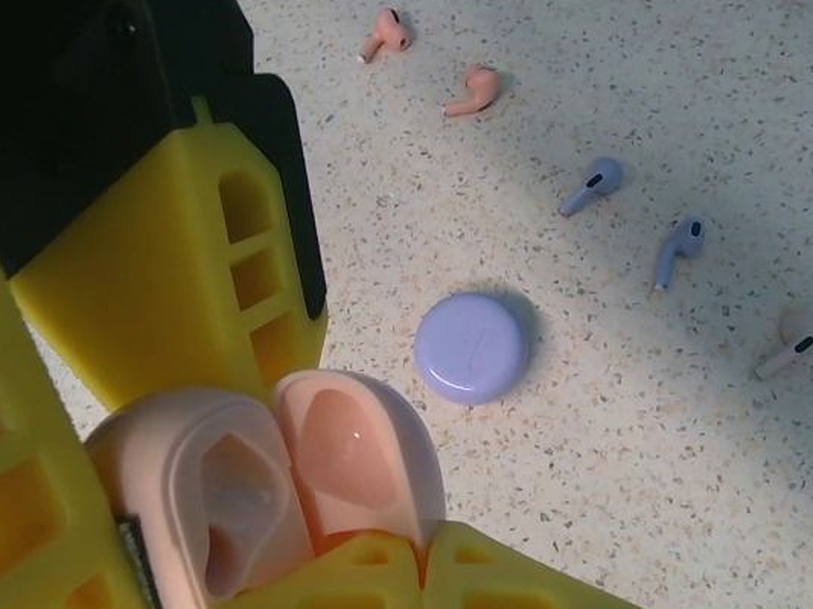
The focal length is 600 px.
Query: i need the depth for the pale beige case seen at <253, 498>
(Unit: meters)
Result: Maybe 0.08 m.
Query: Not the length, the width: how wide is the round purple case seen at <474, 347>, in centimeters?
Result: 5 cm wide.
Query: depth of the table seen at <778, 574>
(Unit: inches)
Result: Approximately 9 in.
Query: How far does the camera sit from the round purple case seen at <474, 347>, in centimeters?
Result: Depth: 25 cm.
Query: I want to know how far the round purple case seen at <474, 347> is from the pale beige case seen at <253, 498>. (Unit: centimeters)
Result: They're about 17 cm apart.
